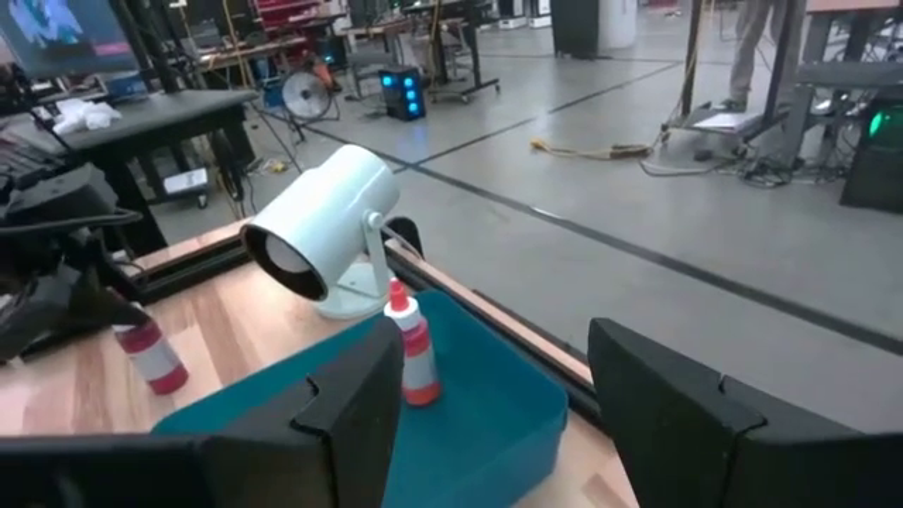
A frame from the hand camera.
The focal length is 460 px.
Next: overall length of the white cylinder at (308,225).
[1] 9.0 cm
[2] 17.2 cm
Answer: [2]
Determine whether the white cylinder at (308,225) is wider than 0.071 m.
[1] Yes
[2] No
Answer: [1]
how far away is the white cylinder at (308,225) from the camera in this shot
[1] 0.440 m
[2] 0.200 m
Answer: [1]
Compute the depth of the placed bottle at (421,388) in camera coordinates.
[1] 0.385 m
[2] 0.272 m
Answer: [1]
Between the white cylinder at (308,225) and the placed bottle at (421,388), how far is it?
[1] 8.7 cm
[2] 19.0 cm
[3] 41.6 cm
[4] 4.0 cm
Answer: [2]
